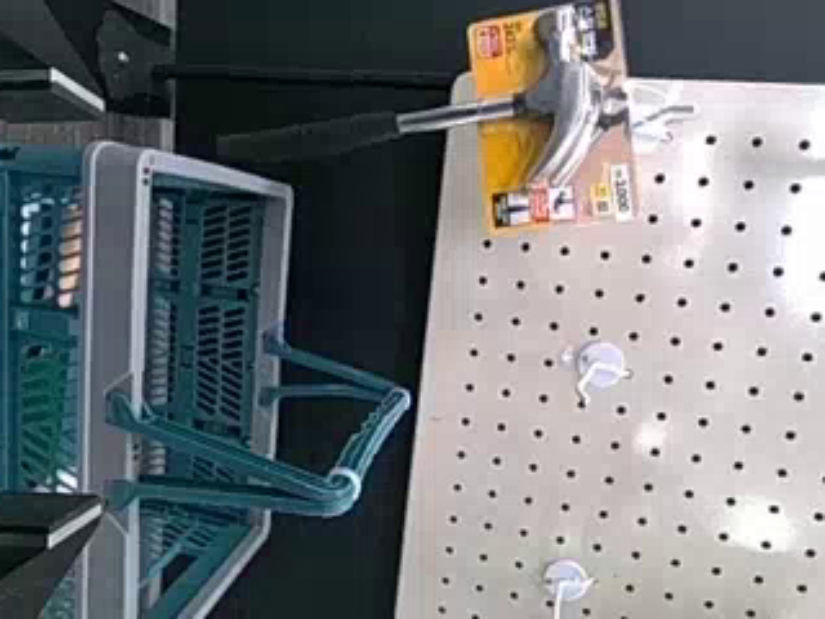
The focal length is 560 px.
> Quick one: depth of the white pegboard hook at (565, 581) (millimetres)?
449 millimetres
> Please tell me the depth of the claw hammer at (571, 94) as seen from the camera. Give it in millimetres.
325 millimetres
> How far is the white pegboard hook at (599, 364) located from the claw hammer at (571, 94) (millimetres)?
202 millimetres
